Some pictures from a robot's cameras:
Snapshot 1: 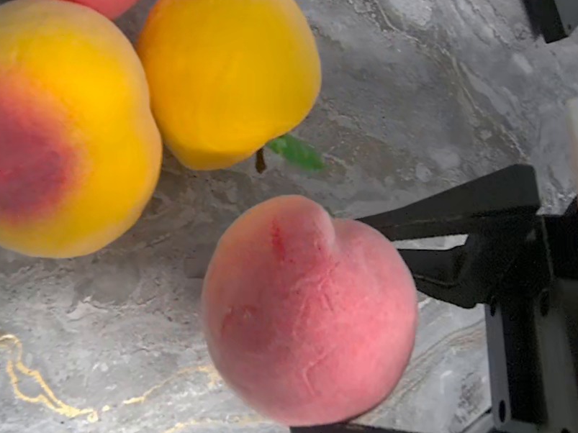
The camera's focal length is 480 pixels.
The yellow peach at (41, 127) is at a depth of 13 centimetres.
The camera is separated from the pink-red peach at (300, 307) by 15 centimetres.
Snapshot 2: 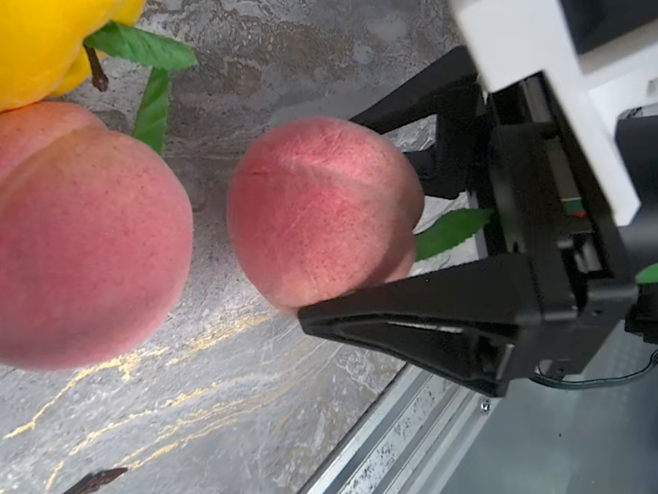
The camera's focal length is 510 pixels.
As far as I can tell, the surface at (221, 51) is 24 centimetres from the camera.
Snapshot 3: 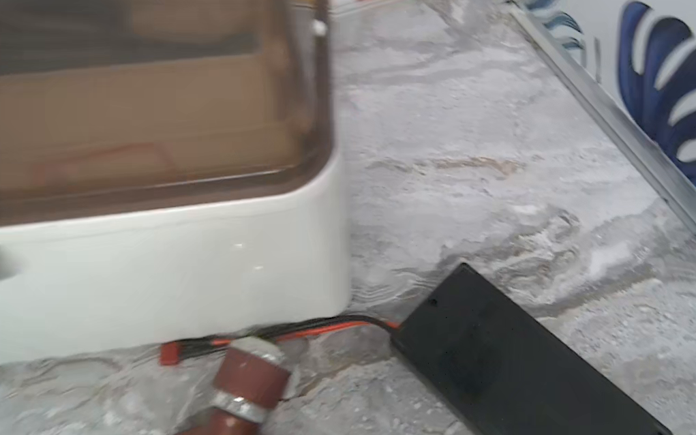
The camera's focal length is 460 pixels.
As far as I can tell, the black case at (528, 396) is 23 centimetres from the camera.
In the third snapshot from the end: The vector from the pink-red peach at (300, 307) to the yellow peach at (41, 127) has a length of 9 centimetres.
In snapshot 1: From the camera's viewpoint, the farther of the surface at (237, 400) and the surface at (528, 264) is the surface at (237, 400).
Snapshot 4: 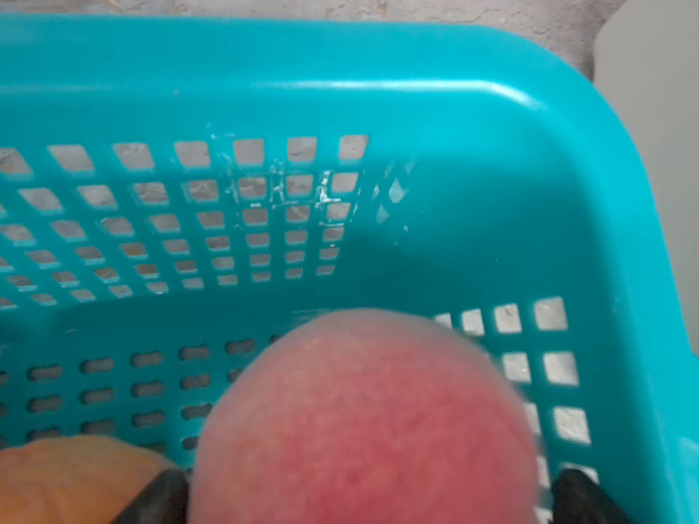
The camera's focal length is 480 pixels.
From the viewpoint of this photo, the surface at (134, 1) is 19 centimetres away.
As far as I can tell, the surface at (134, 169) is 9 centimetres from the camera.
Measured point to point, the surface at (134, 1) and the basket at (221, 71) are 14 centimetres apart.
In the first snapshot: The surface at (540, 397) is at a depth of 20 centimetres.
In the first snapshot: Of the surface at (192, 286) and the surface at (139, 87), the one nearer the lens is the surface at (139, 87).
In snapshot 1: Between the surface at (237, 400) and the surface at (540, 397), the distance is 13 centimetres.
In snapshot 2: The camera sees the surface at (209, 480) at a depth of 24 centimetres.
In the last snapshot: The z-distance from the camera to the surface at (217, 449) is 8 centimetres.
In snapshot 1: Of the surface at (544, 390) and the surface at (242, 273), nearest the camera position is the surface at (242, 273).
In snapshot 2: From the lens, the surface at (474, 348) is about 18 centimetres away.
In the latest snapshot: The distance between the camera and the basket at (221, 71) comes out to 8 centimetres.
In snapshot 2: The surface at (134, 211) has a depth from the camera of 14 centimetres.
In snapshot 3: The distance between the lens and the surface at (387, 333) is 29 centimetres.
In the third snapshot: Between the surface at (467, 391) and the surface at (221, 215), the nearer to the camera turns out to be the surface at (221, 215).
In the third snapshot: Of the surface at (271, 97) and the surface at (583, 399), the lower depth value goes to the surface at (271, 97).
